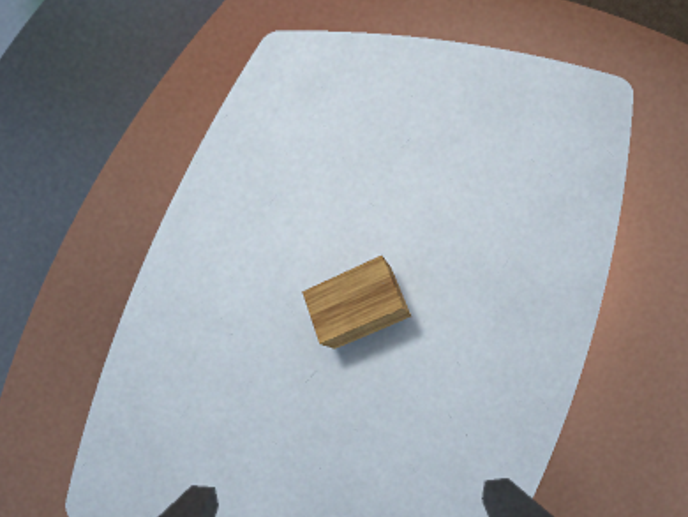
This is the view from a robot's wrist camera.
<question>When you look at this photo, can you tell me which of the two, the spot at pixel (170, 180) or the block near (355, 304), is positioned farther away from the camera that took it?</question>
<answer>Of the spot at pixel (170, 180) and the block near (355, 304), the one sitting further away is the spot at pixel (170, 180).</answer>
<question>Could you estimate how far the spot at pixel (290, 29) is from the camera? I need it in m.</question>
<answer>The distance between the lens and the spot at pixel (290, 29) is 0.436 meters.</answer>
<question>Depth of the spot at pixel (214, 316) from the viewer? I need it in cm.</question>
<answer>The range from the camera to the spot at pixel (214, 316) is 34.7 centimeters.</answer>
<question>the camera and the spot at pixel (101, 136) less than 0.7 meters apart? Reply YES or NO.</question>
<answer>NO</answer>
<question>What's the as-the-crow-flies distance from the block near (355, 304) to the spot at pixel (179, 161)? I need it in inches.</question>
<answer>The block near (355, 304) and the spot at pixel (179, 161) sit about 10.6 inches from each other.</answer>
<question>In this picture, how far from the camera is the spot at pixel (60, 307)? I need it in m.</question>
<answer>The distance between the lens and the spot at pixel (60, 307) is 0.424 meters.</answer>
